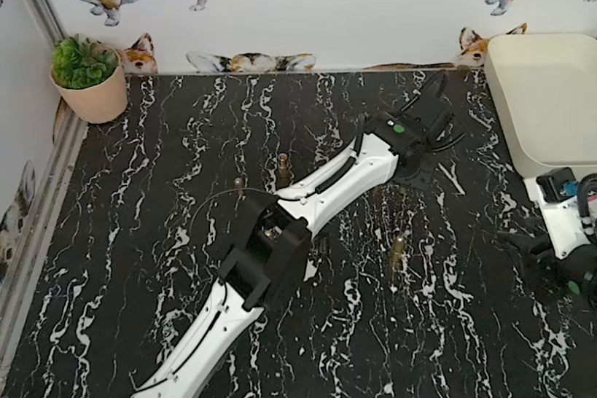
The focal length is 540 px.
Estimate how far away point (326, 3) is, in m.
1.130
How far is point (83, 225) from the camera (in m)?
1.001
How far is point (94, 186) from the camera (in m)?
1.057
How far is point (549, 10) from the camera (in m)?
1.163
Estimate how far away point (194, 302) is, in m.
0.903
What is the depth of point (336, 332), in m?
0.870
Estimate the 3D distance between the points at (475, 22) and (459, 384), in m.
0.725
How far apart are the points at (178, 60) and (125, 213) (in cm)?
39.6
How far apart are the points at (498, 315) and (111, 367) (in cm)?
61.8
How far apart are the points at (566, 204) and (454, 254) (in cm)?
40.9
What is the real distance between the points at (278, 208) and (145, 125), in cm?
60.7
